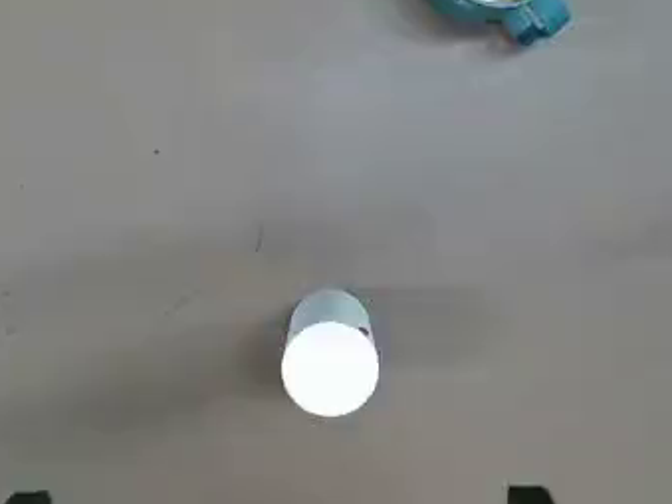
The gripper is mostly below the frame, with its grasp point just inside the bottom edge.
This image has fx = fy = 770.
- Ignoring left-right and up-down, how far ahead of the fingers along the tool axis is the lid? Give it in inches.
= 11.0
